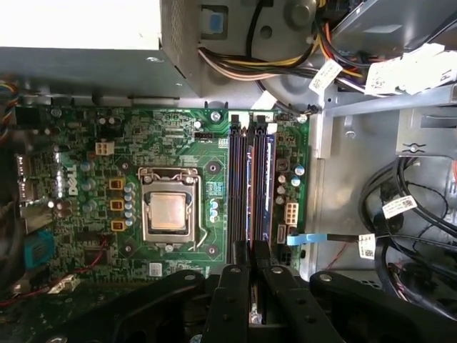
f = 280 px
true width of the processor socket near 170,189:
48mm.
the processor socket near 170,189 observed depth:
240mm.
